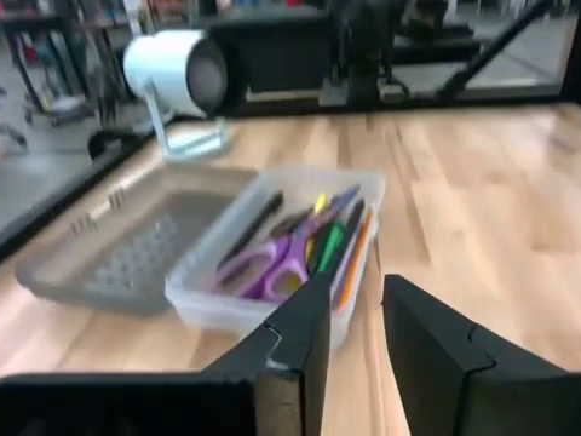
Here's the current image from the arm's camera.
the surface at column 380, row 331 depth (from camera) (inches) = 10.7
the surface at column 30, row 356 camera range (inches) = 11.0
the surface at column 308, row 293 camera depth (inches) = 3.6
